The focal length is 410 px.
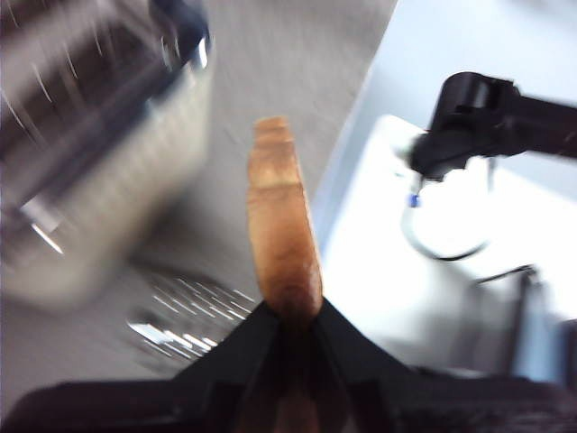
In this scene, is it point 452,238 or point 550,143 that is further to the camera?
point 452,238

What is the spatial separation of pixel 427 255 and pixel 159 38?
382 millimetres

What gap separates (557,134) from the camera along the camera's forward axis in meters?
0.399

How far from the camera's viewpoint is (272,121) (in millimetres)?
144

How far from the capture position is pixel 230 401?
70 millimetres

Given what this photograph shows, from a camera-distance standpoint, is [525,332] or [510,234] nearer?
[525,332]

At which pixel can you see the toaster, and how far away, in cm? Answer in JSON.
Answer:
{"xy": [99, 170], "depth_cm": 26.7}

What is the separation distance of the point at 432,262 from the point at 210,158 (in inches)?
11.79

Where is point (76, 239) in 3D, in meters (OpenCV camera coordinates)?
(-0.155, 0.016, 0.292)

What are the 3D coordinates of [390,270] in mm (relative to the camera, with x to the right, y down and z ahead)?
(116, 64, 495)

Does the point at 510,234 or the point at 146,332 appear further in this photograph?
the point at 510,234

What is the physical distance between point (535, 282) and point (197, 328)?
0.411m

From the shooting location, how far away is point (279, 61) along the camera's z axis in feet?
1.799

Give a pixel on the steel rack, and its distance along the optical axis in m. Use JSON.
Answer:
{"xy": [184, 317], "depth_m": 0.424}

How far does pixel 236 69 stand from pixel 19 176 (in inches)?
13.10

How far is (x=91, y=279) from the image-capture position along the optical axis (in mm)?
381

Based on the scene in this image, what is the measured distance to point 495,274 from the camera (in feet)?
1.719

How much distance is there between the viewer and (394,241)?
1.667ft

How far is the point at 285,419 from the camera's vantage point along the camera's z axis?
0.360 feet
